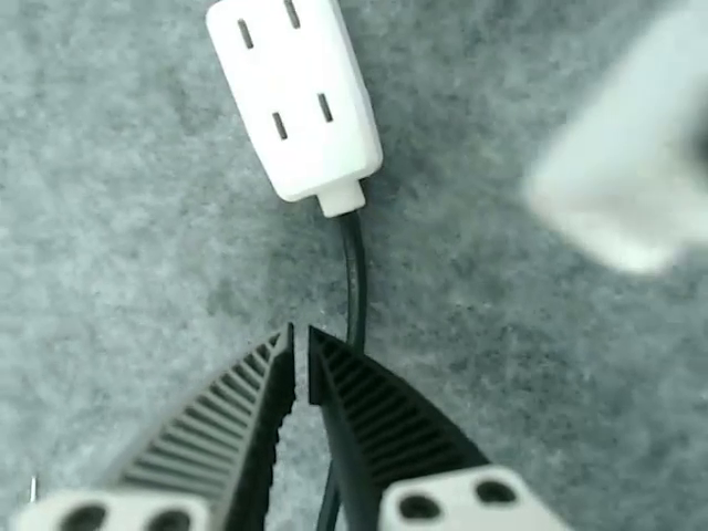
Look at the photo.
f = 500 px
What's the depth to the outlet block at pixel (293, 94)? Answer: 11.7 centimeters
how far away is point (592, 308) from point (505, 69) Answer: 6.6 centimeters
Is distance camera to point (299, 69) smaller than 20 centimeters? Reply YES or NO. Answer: YES
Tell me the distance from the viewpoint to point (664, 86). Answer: 12.5 centimeters
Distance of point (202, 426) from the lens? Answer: 9.1 centimeters
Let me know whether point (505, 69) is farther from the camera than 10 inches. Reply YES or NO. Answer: NO
